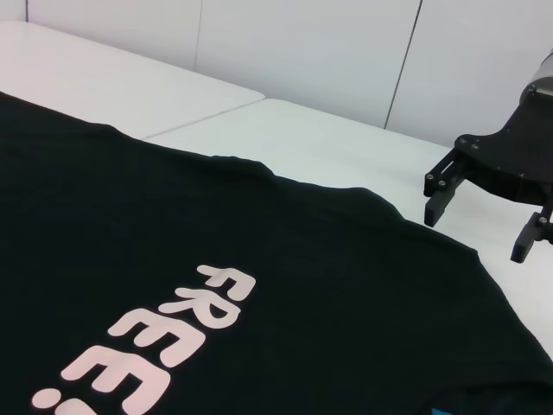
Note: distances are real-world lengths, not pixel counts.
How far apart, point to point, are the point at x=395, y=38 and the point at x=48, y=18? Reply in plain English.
They're about 689 mm apart.
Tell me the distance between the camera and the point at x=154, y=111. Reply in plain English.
Somewhere near 725 mm.
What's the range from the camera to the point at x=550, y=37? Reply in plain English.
Maybe 762 mm.
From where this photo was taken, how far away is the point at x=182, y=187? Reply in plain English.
Around 517 mm.
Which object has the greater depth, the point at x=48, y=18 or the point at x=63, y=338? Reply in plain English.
The point at x=48, y=18, it's more distant.
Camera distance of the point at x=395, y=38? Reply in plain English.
The camera is 847 mm from the point at x=395, y=38.
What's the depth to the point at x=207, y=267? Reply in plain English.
The point at x=207, y=267 sits about 396 mm away.
